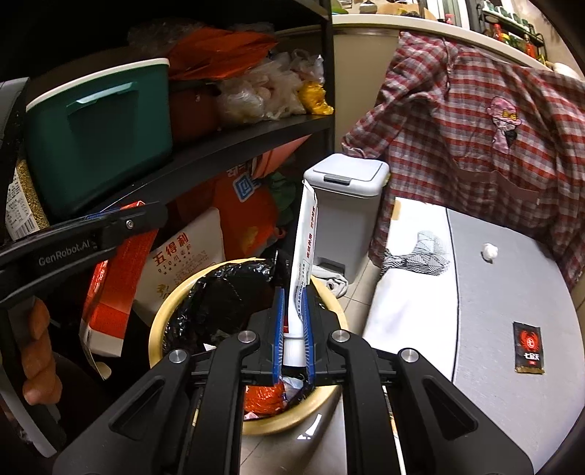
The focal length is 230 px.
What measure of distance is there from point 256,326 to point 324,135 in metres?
0.707

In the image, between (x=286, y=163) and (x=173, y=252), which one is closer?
(x=173, y=252)

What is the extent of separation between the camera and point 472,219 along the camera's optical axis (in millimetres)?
419

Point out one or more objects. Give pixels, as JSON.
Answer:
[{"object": "grey mat", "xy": [512, 292]}]

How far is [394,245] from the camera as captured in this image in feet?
1.222

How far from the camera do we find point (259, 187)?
1.820 feet

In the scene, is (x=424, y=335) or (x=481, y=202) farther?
(x=481, y=202)

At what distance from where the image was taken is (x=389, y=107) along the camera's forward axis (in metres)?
0.497

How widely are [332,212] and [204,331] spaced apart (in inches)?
16.14

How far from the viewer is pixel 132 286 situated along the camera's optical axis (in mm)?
118

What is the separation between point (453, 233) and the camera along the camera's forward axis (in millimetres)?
379

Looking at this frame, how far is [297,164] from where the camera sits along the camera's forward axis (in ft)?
2.461

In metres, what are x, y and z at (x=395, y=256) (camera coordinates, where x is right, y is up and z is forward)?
(0.172, -0.028, 0.348)

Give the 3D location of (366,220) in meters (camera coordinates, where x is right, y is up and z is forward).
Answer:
(0.188, 0.051, 0.548)

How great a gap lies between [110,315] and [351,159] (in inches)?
25.96

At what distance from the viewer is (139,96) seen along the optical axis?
0.192 m

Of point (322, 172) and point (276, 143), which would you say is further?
point (322, 172)

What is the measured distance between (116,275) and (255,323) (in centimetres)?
9.7
